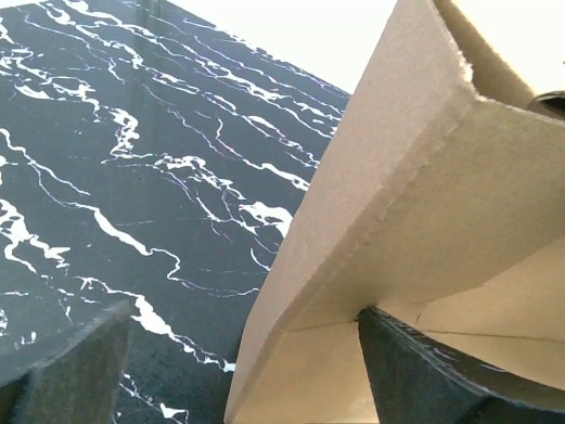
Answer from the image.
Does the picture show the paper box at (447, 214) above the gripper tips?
yes
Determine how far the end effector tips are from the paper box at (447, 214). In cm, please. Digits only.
7.5
